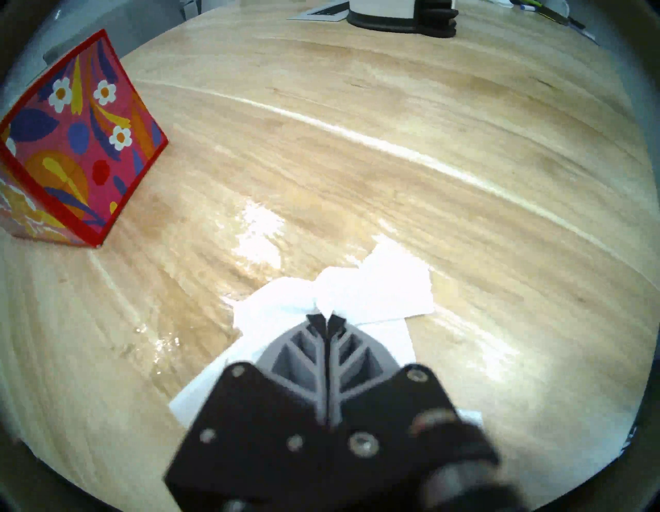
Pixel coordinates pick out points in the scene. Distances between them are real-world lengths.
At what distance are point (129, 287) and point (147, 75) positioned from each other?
0.419 m

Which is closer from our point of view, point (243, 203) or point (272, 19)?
point (243, 203)

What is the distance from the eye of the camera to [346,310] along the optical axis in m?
0.122

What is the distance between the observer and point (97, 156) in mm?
149

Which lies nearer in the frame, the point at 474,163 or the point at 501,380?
the point at 501,380

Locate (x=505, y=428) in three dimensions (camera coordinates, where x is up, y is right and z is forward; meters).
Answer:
(-0.076, 0.077, 0.091)

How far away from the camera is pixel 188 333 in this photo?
0.127 m

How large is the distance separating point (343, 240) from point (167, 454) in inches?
5.61

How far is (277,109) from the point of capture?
0.735 feet

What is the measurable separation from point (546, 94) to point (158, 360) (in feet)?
1.345

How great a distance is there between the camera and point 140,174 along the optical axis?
0.193 m

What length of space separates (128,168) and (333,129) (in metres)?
0.170

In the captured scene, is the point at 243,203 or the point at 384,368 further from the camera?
the point at 243,203

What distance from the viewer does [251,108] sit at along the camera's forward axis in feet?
0.755

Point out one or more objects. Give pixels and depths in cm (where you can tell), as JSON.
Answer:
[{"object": "red floral cardboard box", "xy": [74, 143]}, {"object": "crumpled thin white paper tissue", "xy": [374, 293], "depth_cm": 12.6}]

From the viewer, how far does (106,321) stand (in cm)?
13.4

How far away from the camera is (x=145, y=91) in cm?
30.5

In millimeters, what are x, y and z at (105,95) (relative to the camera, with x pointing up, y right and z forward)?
(116, -163, 142)
